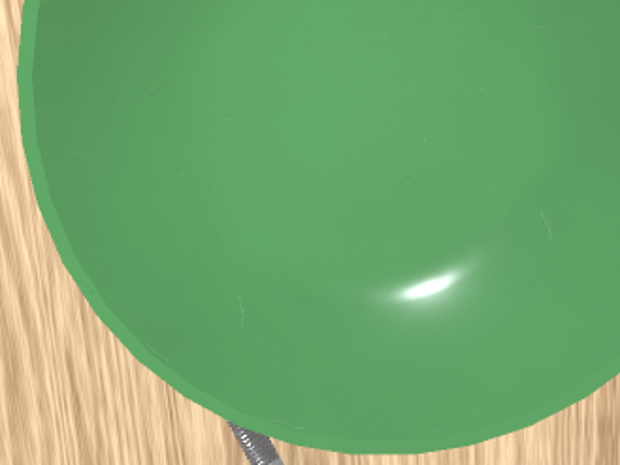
Verify: the bowl @ (x=398, y=119) has smaller depth from the camera than the point at (x=472, y=422). Reply YES or NO. NO
The point at (x=449, y=428) and the point at (x=490, y=170): which of them is farther from the lens? Reply in plain English. Between the point at (x=449, y=428) and the point at (x=490, y=170), the one lying at greater depth is the point at (x=490, y=170).
So how far away from us is the point at (x=49, y=49) in this picture? Reply in plain English. From the lens, the point at (x=49, y=49) is about 13.5 centimetres away.
I need the actual distance from the point at (x=49, y=49) to the bowl @ (x=398, y=119), not the on-screen one. Reply in plain English. Measured in 3D, the distance from the point at (x=49, y=49) to the bowl @ (x=398, y=119) is 8.4 centimetres.
I want to know how far the point at (x=95, y=83) is from the camera. Reply in plain English. From the lens, the point at (x=95, y=83) is about 14.8 centimetres away.
Which is closer to where the photo was taken from, the point at (x=313, y=264) or the point at (x=343, y=405)? Reply in plain English. Of the point at (x=313, y=264) and the point at (x=343, y=405), the shallower in depth is the point at (x=343, y=405).
